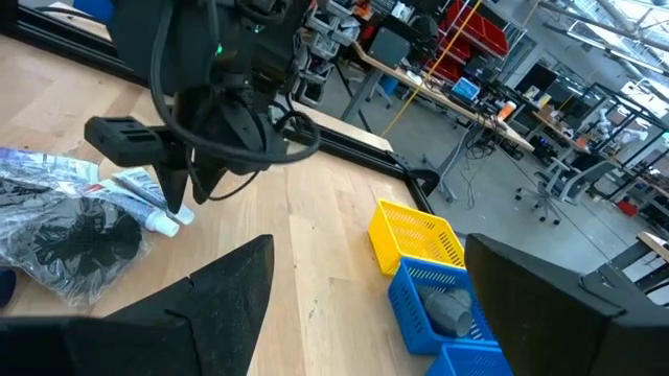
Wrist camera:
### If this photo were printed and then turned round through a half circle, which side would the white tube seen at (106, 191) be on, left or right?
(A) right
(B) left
(A)

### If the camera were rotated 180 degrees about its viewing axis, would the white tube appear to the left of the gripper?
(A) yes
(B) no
(B)

